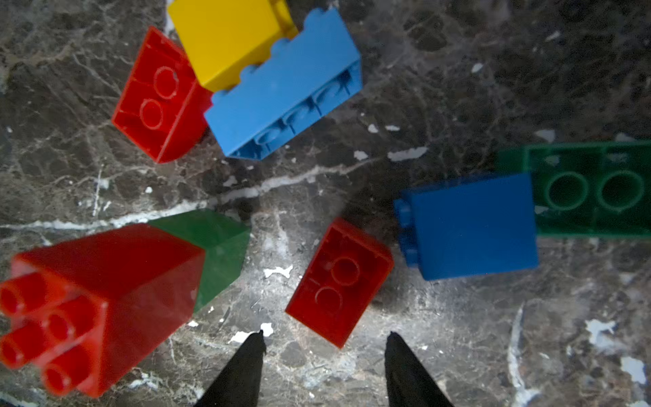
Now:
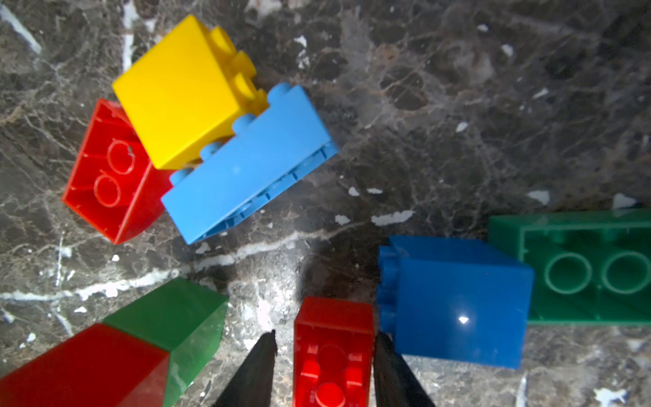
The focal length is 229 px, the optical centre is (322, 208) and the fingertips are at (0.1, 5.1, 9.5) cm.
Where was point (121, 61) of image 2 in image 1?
[164, 3]
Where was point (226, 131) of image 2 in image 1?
[263, 54]
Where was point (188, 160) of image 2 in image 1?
[226, 85]
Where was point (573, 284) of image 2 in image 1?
[571, 202]
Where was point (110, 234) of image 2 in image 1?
[153, 154]
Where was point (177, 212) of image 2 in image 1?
[217, 125]
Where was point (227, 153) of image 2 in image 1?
[264, 70]
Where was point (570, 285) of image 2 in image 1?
[568, 203]
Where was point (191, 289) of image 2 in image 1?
[219, 216]
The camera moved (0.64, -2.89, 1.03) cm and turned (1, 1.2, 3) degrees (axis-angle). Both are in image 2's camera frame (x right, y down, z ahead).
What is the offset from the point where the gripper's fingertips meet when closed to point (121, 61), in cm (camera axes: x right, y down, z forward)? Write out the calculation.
Match in image 1: (164, 3)
Lens distortion: small, but non-square pixels can throw off triangulation
Estimated depth ~ 11.3 cm
Right of the camera ~ -10.0 cm
Down from the camera ~ -6.8 cm
Offset = (right, down, depth) - fingertips = (-10.0, -6.8, 11.3) - (0.1, 5.1, 9.5) = (-10.1, -11.9, 1.8) cm
Between the fingers? no
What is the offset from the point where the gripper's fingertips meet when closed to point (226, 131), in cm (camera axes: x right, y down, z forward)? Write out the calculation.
Match in image 1: (263, 54)
Lens distortion: small, but non-square pixels can throw off triangulation
Estimated depth ~ 8.1 cm
Right of the camera = (x - centre x) * depth / focal length = (226 - 322) * 8.1 / 229 = -3.4 cm
Down from the camera = (y - centre y) * depth / focal length = (131 - 208) * 8.1 / 229 = -2.7 cm
Offset = (right, down, depth) - fingertips = (-3.4, -2.7, 8.1) - (0.1, 5.1, 9.5) = (-3.5, -7.8, -1.4) cm
Between the fingers? no
